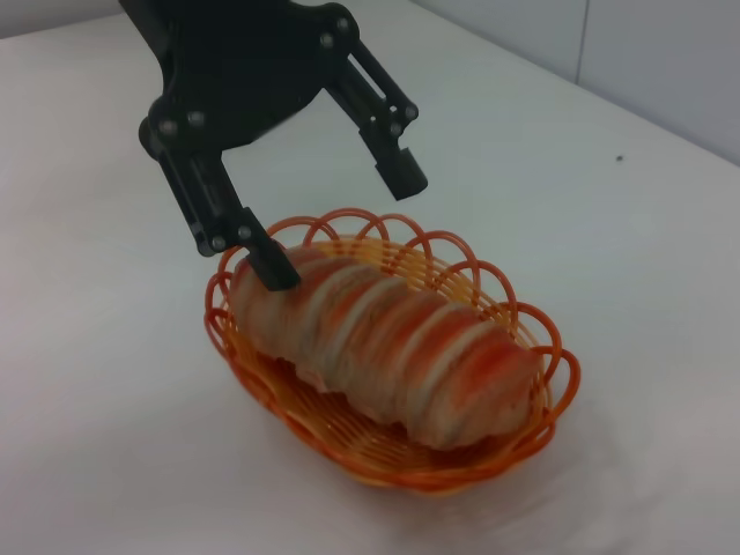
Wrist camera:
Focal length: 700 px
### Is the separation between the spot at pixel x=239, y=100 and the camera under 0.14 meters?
No

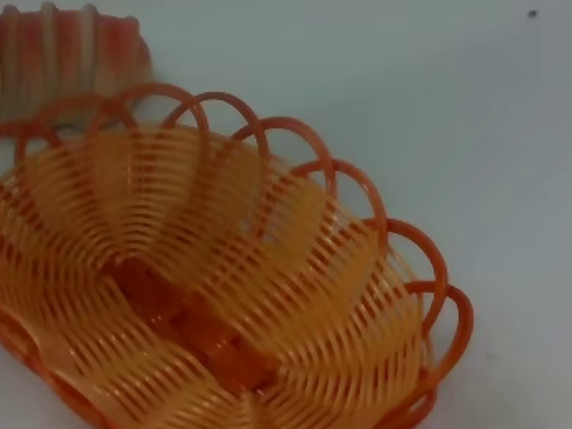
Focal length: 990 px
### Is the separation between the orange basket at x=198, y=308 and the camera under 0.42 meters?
Yes

